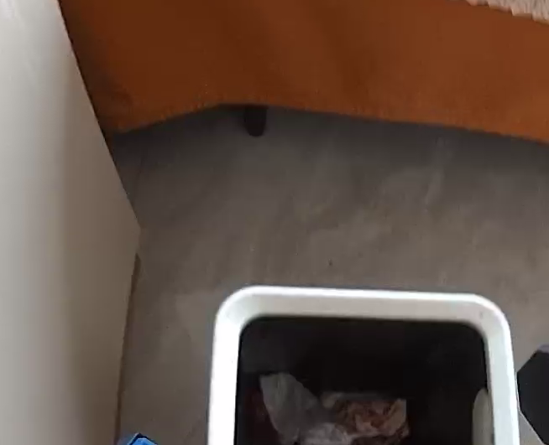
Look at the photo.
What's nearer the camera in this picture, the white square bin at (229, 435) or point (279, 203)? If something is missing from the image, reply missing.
white square bin at (229, 435)
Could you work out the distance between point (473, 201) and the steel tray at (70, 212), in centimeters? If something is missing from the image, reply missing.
missing
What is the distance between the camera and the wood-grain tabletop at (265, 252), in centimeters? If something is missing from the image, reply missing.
missing
